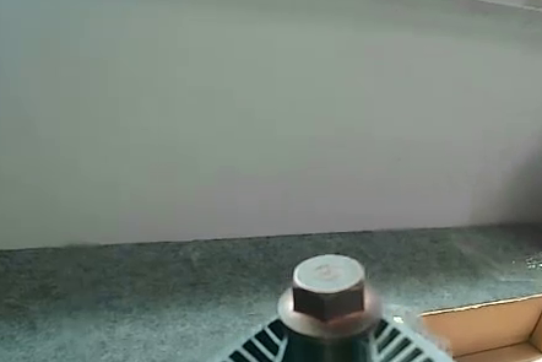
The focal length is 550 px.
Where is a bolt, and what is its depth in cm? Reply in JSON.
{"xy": [328, 288], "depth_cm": 11.7}
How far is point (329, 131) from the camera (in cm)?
49.4
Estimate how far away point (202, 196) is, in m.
0.479
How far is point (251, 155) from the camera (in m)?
0.476
